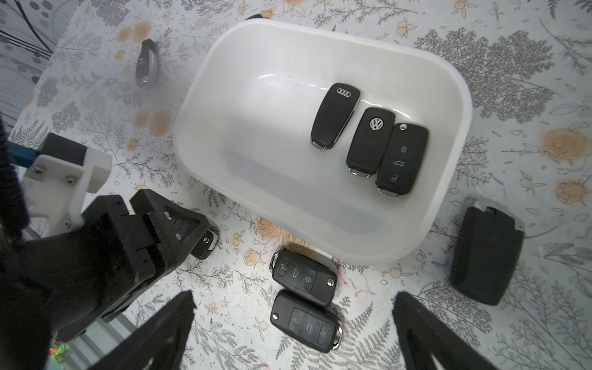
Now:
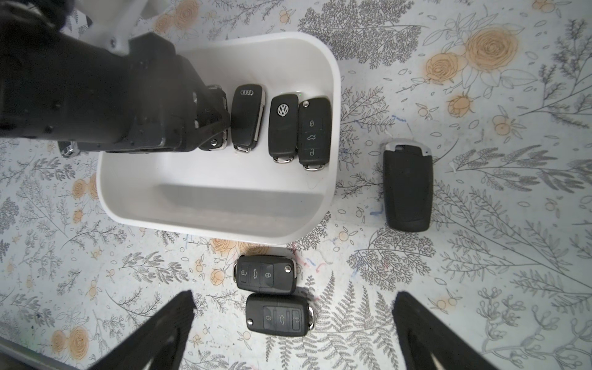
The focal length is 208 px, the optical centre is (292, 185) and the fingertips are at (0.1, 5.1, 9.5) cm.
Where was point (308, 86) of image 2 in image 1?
[411, 110]
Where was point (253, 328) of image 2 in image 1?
[276, 323]
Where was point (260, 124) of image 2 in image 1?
[343, 128]
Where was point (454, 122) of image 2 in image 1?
[559, 207]
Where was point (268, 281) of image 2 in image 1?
[306, 285]
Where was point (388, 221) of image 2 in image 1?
[451, 278]
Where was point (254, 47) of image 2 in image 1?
[375, 51]
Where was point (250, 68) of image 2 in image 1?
[356, 70]
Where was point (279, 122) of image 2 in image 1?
[368, 134]
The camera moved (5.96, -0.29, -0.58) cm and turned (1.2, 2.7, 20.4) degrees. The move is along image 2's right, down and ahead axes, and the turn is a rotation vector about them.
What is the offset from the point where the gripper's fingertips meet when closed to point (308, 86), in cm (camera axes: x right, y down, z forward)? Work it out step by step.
In image 1: (411, 110)
Lens distortion: small
Without the rotation = (411, 110) rotated by (-1.2, -2.7, -20.4) degrees = (366, 83)
Parallax in x = 366 - 308 = 58 px
Pixels from centre = 366 - 292 = 74 px
Depth = (focal length * move right - pixels from centre * move ahead) / parallax = (208 * 5.96 - 74 * (-0.58)) / 58 = (1239.68 - (-42.92)) / 58 = 1282.6 / 58 = 22.1 cm
Right of the camera ~ 1.7 cm
Down from the camera ~ -9.8 cm
From the fingertips = (right, down, depth) - fingertips = (1.7, -9.8, 22.1) - (0.1, 5.1, 9.5) = (1.6, -14.9, 12.6) cm
Would closing now pinch that exact spot? no
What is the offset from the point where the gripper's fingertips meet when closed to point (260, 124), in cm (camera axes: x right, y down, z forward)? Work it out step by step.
In image 1: (343, 128)
Lens distortion: small
Without the rotation = (343, 128) rotated by (-1.2, -2.7, -20.4) degrees = (311, 121)
Parallax in x = 311 - 260 = 51 px
Pixels from centre = 311 - 292 = 19 px
Depth = (focal length * move right - pixels from centre * move ahead) / parallax = (208 * 5.96 - 19 * (-0.58)) / 51 = (1239.68 - (-11.02)) / 51 = 1250.7 / 51 = 24.5 cm
Right of the camera ~ -3.8 cm
Down from the camera ~ -6.7 cm
From the fingertips = (right, down, depth) - fingertips = (-3.8, -6.7, 24.5) - (0.1, 5.1, 9.5) = (-3.9, -11.8, 15.0) cm
Would closing now pinch that exact spot? no
